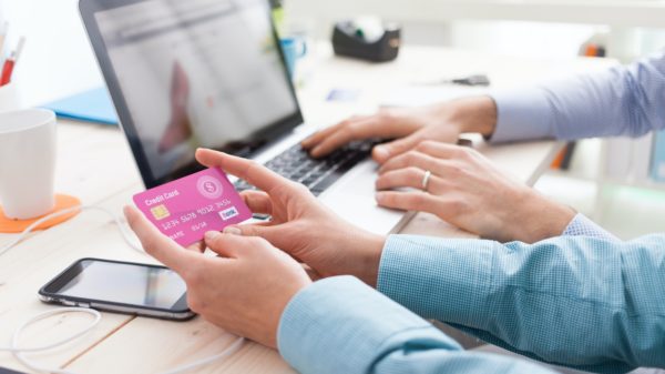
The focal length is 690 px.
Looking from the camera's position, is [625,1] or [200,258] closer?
[200,258]

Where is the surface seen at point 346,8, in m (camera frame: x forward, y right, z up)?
(2.47, 0.05, 0.64)

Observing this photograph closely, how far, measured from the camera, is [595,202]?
2.30 meters

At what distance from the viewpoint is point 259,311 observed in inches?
24.9

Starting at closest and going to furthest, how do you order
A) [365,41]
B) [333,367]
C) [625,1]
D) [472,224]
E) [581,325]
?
[333,367] < [581,325] < [472,224] < [365,41] < [625,1]

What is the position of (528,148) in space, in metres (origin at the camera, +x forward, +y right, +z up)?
(1.15, 0.33, 0.06)

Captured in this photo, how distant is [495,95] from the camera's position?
1187 mm

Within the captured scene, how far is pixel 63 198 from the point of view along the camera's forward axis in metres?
0.97

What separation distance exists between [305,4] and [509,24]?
0.74 meters

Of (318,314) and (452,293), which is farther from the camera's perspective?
(452,293)

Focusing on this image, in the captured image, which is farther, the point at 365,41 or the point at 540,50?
the point at 540,50

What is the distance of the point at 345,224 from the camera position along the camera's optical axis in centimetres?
76

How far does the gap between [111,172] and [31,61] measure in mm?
461

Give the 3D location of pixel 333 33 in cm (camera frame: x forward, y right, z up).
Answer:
(169, 0, 38)

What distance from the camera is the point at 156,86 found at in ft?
3.05

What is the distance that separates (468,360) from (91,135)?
0.88 meters

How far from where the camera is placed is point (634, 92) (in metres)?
1.23

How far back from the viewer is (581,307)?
70cm

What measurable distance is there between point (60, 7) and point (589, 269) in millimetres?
1180

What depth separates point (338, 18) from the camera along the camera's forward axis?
250cm

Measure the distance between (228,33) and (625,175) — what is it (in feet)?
5.17

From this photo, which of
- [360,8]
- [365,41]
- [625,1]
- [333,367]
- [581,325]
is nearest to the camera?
[333,367]

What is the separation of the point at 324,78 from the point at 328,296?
983 mm
